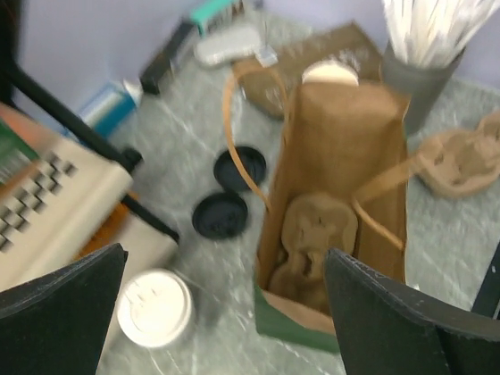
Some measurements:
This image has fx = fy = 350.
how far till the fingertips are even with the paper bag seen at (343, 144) about 23.4 centimetres
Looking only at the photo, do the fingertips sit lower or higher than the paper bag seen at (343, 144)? lower
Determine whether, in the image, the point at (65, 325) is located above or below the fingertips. below
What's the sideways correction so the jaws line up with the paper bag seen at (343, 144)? 12.5 centimetres to the right
